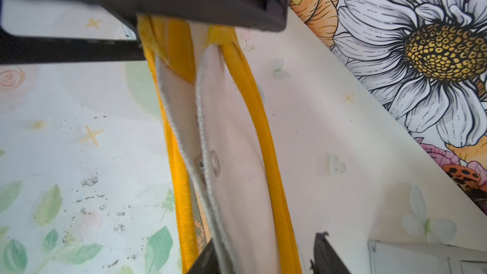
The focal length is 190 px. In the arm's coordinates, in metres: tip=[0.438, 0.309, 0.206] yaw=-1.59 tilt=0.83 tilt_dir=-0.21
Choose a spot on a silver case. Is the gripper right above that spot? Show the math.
Silver case: pixel (457, 267)
Spot straight below the gripper: (240, 219)
Error right in the picture ≈ 0.188 m
Error up in the picture ≈ -0.030 m
Picture right, in the arm's axes = (cos(yaw), sin(yaw)) = (cos(-1.59), sin(-1.59)) = (-0.019, -1.000)
Picture up, in the arm's axes = (-sin(yaw), cos(yaw)) = (1.000, -0.019)
Move = error right · picture right + error up · picture up = 0.188 · (-0.019, -1.000) + (-0.030) · (1.000, -0.019) = (-0.034, -0.187) m
New position = tip + move = (0.438, 0.309) + (-0.034, -0.187) = (0.404, 0.122) m
Length of the move = √((-0.034)² + (-0.187)²) = 0.190 m
Lined up (within 0.02 m)? 0.190 ≥ 0.02, so no
